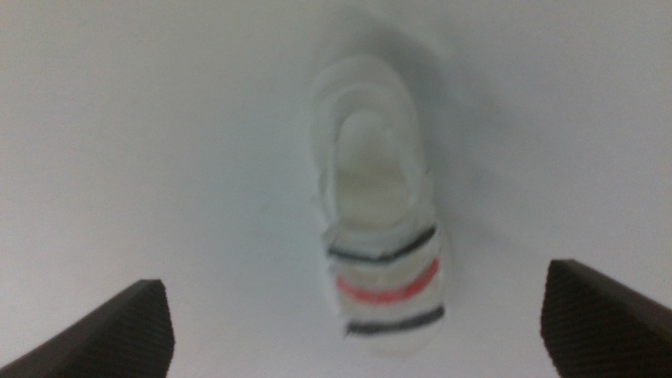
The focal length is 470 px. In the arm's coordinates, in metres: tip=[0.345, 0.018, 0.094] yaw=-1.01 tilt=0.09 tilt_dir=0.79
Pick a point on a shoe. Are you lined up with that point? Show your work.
Shoe: pixel (383, 237)
Spot straight below the gripper: (352, 220)
Error right in the picture ≈ 0.011 m
Error up in the picture ≈ -0.005 m
Picture right, in the arm's axes = (cos(yaw), sin(yaw)) = (cos(-1.01), sin(-1.01)) = (0.532, -0.847)
Picture up, in the arm's axes = (-sin(yaw), cos(yaw)) = (0.847, 0.532)
Move = error right × picture right + error up × picture up = 0.011 × (0.532, -0.847) + (-0.005) × (0.847, 0.532) = (0.002, -0.012) m
Goal = tip + move = (0.345, 0.018) + (0.002, -0.012) = (0.347, 0.006) m
Distance to move = √(0.002² + (-0.012)²) = 0.012 m
Lined up (within 0.02 m)? 0.012 < 0.02, so yes
